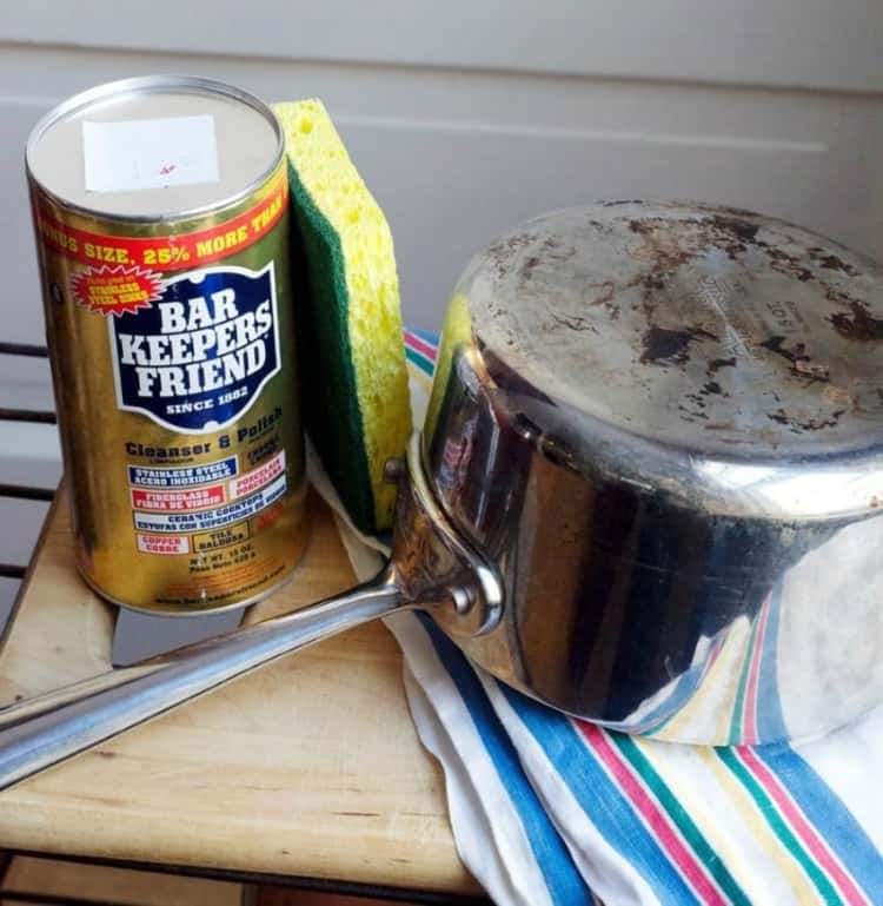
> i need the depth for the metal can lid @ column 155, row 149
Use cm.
56.9
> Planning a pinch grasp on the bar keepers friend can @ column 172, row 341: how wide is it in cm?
7.1
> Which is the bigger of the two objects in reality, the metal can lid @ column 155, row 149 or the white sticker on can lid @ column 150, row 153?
metal can lid
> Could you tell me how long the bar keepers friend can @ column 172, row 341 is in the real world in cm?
15.5
